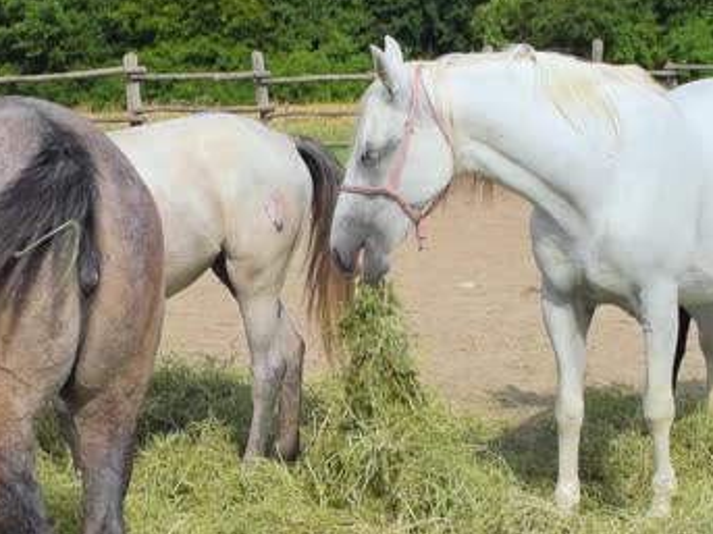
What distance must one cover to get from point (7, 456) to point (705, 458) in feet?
10.4

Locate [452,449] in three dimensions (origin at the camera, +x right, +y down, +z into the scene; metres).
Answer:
(0.34, 0.65, 4.94)

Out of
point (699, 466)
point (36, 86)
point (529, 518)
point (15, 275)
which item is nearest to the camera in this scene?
point (15, 275)

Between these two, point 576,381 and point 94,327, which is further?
point 576,381

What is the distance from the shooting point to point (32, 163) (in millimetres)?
3093

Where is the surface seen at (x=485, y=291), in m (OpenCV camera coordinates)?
(0.94, 0.18, 10.12)

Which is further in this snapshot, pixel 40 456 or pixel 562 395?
pixel 40 456

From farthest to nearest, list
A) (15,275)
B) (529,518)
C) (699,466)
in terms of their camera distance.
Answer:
(699,466)
(529,518)
(15,275)

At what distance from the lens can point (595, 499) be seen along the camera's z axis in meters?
5.04

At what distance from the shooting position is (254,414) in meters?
5.78

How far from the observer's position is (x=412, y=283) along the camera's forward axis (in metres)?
10.5

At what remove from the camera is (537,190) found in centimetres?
450

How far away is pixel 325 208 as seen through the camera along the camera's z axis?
6.15m

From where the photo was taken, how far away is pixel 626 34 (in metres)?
37.8

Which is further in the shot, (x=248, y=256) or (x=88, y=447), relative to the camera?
(x=248, y=256)

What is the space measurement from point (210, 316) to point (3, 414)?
6.20 meters

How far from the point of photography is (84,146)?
3206 millimetres

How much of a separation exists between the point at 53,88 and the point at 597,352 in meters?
27.6

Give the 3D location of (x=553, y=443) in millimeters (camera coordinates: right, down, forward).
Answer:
(848, 760, 5967)

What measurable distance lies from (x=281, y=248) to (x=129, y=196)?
105 inches

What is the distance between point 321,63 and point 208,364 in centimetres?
3163

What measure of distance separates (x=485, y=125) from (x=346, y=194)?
1.64 feet

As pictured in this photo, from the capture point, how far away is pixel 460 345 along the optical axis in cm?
816
